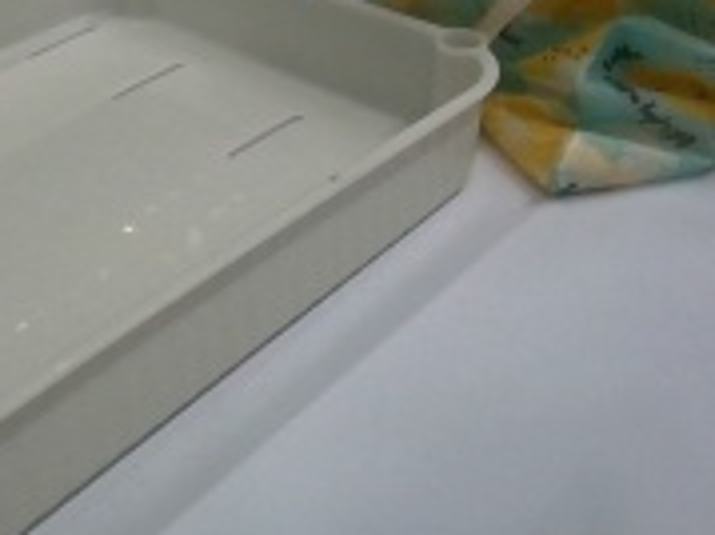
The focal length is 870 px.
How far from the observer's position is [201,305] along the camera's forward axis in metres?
0.20

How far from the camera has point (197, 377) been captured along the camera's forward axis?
0.21 metres

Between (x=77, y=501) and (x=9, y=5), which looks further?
(x=9, y=5)

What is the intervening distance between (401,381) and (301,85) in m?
0.14

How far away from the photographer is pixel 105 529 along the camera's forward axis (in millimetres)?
185

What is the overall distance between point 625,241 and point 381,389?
0.09m

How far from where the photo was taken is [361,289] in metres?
0.24

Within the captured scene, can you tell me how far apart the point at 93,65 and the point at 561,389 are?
8.81 inches

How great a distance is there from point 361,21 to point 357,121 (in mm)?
34

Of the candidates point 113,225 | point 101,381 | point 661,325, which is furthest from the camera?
point 113,225

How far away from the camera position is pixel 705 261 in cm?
25.4

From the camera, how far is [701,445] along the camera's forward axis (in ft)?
0.67

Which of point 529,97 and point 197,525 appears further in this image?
point 529,97

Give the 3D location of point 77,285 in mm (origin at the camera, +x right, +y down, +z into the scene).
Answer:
(-80, 5, 242)

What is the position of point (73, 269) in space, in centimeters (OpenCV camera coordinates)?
(-8.3, 0.1, 24.7)

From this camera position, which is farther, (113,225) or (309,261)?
(113,225)

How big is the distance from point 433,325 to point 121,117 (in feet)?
0.48

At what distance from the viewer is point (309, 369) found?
221 mm

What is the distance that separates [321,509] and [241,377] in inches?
1.71

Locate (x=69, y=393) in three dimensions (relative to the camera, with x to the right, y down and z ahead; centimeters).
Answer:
(-5.9, 2.6, 17.5)

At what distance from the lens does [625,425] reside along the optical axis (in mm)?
209

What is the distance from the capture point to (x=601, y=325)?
234mm

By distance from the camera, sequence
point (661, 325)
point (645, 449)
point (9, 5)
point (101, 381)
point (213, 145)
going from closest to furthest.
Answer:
point (101, 381) < point (645, 449) < point (661, 325) < point (213, 145) < point (9, 5)
